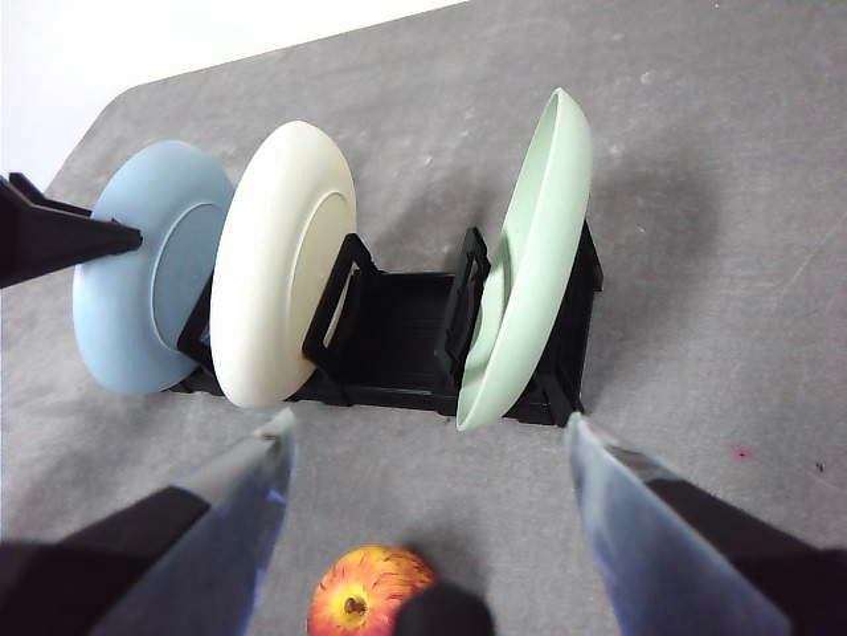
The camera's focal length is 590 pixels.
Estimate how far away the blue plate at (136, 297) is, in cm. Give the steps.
Actual size ≈ 18.3 cm
Edge pixels: (120, 391), (173, 142)
Size in pixels = √((173 - 120)² + (391 - 142)²) = 255 px
Depth = focal length · actual size / size in pixels = 590 · 18.3 / 255 = 42.3 cm
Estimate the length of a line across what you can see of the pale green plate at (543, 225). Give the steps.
Actual size ≈ 16.1 cm
Edge pixels: (482, 424), (580, 109)
Size in pixels = √((580 - 482)² + (424 - 109)²) = 330 px
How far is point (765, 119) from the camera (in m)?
0.45
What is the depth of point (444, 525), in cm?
37.9
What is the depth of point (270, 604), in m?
0.39
